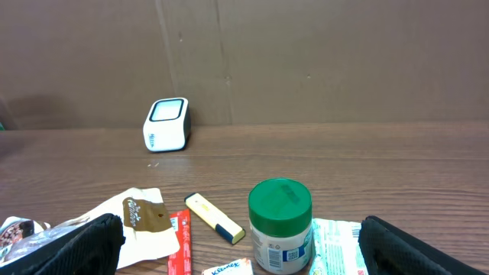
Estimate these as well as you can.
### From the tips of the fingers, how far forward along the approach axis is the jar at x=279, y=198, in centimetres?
The jar at x=279, y=198: 13 cm.

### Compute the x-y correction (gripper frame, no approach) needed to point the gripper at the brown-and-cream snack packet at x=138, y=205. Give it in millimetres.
The gripper should go 150 mm left and 166 mm down.

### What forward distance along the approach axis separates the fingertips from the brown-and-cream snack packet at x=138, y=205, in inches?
8 in forward.

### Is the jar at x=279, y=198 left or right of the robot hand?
Pretty sure it's right.

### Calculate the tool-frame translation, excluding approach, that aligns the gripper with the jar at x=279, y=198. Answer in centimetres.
Aligning the claw with the jar at x=279, y=198 in the gripper's frame takes 4 cm right and 9 cm down.

